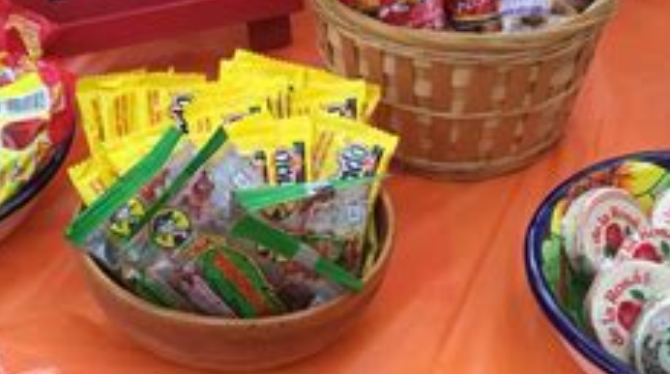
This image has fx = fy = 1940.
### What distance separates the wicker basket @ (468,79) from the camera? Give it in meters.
1.138

